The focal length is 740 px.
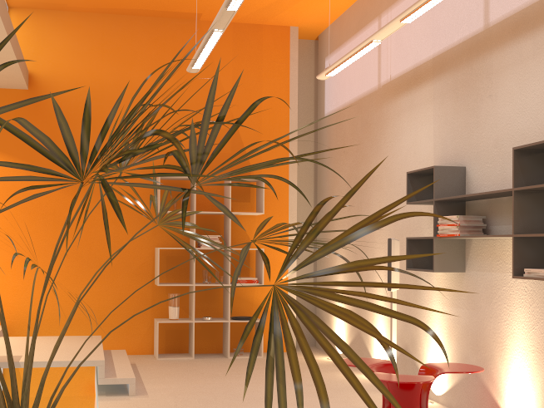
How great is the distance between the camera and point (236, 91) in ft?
28.4

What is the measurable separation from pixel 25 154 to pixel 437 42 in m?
4.53

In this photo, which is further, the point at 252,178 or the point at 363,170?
the point at 363,170

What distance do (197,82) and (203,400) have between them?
4.05m

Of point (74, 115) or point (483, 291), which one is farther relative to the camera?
point (74, 115)

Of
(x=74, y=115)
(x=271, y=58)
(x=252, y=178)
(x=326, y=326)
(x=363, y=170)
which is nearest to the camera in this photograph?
(x=326, y=326)

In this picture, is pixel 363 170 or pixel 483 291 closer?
pixel 483 291

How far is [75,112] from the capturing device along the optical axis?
26.8 ft

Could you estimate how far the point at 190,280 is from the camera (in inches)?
326

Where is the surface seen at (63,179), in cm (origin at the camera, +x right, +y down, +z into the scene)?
(-66, -8, 232)

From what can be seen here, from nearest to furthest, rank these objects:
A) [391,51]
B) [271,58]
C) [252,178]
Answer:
1. [252,178]
2. [391,51]
3. [271,58]

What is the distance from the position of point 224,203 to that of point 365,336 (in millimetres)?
2256

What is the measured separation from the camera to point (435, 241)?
5.52m

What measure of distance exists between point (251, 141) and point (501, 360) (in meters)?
4.40

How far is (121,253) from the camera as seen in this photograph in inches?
323

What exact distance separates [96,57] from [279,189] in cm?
256

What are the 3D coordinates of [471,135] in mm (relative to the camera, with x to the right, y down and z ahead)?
(1462, -505, 5551)

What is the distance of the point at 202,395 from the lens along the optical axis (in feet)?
19.6

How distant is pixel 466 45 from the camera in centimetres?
566

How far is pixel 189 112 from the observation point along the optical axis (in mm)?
8491

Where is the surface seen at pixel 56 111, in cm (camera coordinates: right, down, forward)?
(-57, -25, 194)

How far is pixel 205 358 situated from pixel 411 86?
365 cm

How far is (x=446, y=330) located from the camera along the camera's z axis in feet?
19.1
